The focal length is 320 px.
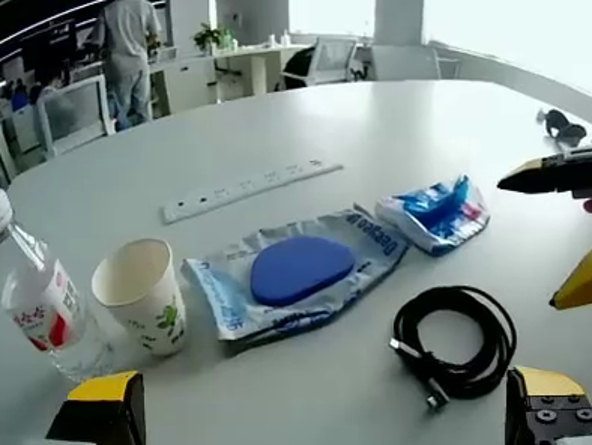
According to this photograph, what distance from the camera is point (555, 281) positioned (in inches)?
10.83

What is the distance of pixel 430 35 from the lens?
225.9 centimetres

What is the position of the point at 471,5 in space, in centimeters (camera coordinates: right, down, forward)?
(131.9, -173.4, 177.3)

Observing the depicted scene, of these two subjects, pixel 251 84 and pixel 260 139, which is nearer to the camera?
pixel 260 139

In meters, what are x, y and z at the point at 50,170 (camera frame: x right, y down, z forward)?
(-0.657, -0.149, 0.653)

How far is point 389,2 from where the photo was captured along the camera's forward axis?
7.945 ft

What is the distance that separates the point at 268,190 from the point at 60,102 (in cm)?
160.8

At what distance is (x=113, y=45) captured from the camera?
1.856 m

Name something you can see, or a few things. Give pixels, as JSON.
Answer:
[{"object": "paper cup", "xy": [141, 296]}, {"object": "bottle", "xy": [36, 301]}, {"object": "black cable", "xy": [454, 343]}]

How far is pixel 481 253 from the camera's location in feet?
1.069

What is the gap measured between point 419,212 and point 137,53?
2.554m

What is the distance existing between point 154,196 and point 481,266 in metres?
0.470

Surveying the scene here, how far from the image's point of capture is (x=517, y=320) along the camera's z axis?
243 millimetres

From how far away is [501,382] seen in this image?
7.68 inches

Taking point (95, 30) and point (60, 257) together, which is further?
point (95, 30)

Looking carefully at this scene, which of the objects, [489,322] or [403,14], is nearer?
[489,322]

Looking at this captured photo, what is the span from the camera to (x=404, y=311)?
10.33 inches

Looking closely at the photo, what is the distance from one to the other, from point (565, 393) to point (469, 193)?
387mm
